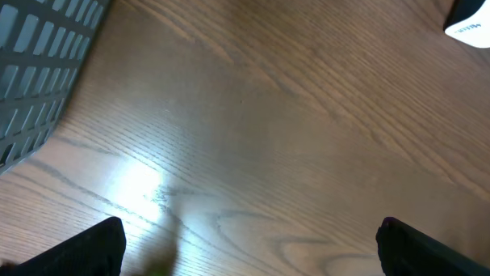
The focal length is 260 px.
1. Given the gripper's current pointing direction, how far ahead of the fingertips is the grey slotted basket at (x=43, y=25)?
0.137 m
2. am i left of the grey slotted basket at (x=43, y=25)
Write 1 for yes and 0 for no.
0
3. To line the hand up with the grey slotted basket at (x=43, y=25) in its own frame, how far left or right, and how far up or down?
left by 0.151 m, then up by 0.064 m
